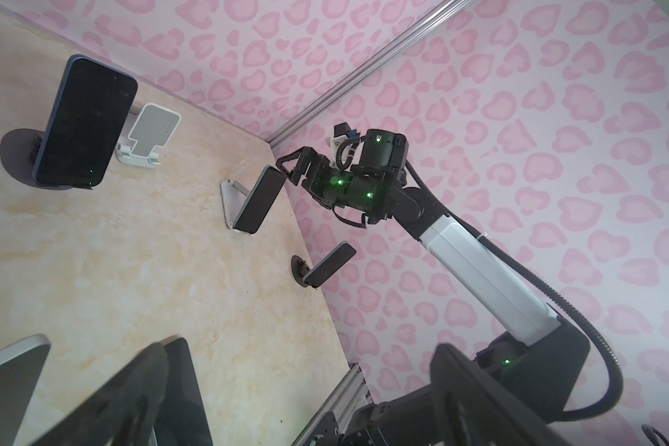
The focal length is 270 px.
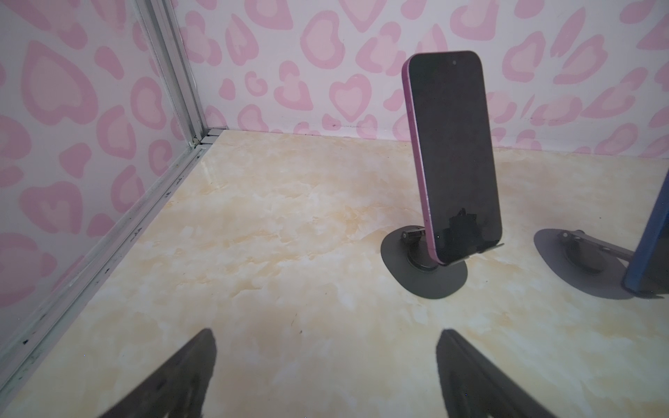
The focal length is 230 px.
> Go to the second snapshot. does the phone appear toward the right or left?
Right.
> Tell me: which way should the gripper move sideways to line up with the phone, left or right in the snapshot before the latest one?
Left.
